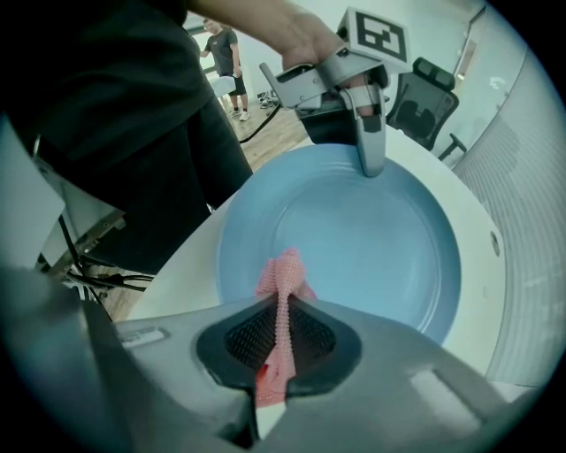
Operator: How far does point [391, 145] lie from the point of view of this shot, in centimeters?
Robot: Depth: 20.8 cm.
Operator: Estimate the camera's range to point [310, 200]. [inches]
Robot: Point [310, 200] sits about 6.3 in away.
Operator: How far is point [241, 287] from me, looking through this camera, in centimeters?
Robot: Maybe 12.1 cm.
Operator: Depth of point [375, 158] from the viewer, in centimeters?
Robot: Roughly 12.9 cm.
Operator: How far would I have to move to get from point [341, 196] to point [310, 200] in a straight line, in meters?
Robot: 0.040 m
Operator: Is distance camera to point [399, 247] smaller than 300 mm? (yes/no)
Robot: Yes
